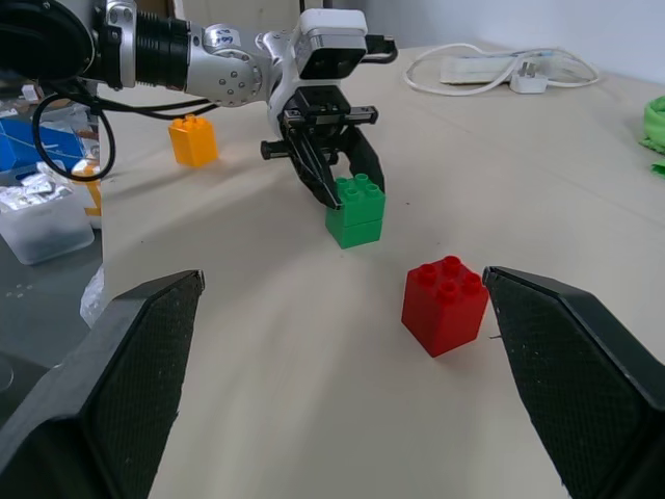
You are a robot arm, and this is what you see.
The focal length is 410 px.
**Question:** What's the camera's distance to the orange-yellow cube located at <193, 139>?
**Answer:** about 41.0 centimetres

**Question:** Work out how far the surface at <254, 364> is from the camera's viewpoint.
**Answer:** about 22.5 centimetres

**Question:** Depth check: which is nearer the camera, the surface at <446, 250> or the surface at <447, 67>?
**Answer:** the surface at <446, 250>

